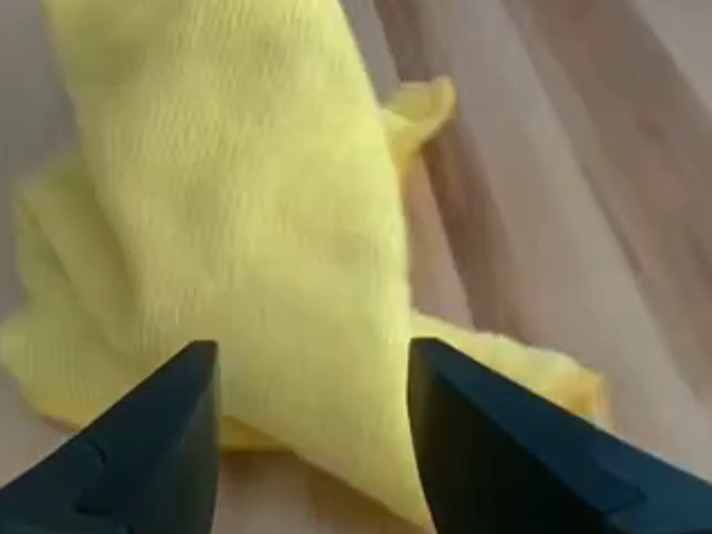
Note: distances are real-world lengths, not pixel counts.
Determine the distance from the spot at (294, 149) to the spot at (179, 260).

3.6 cm

Depth reading at the spot at (294, 149)?

16.3 cm

Estimate how far from the lens the spot at (285, 28) is.

16.4 cm

Using depth, how far is the spot at (285, 28) from the spot at (379, 188)?

4.2 cm

What is the distance between the camera and the spot at (379, 188)?

16.8 cm

Estimate the camera's range to the spot at (456, 158).

22.8 cm

